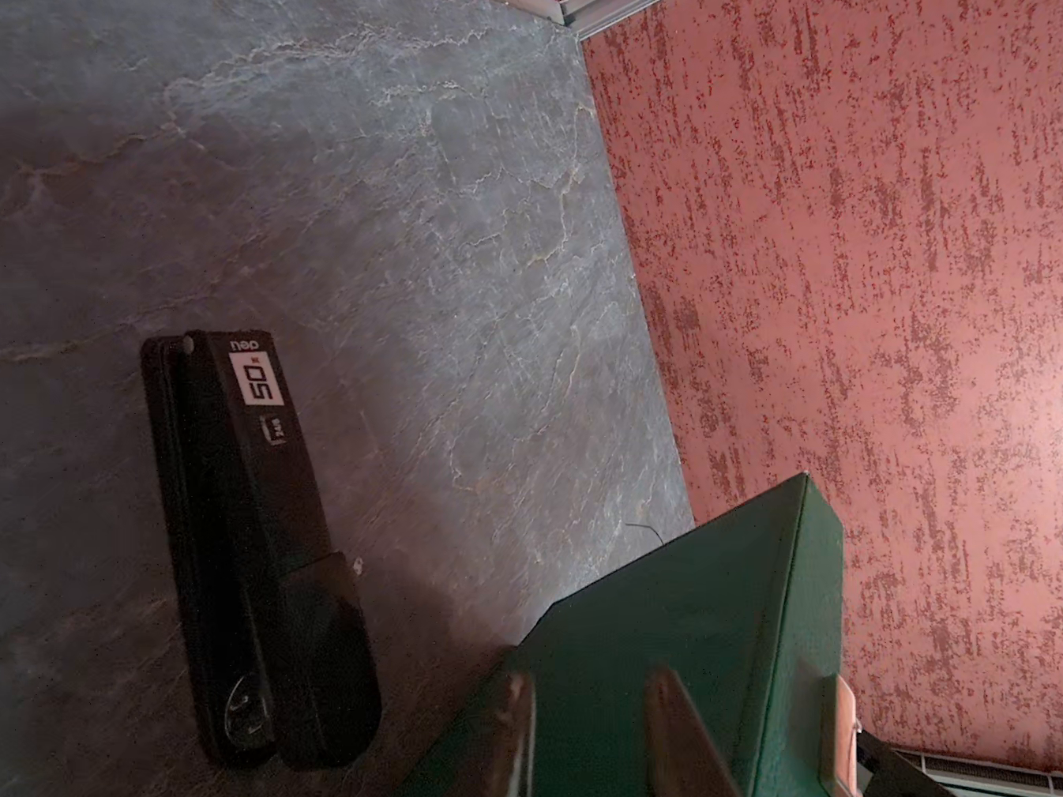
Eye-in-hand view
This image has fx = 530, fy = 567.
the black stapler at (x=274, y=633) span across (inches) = 2.2
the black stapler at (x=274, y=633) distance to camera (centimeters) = 17.5
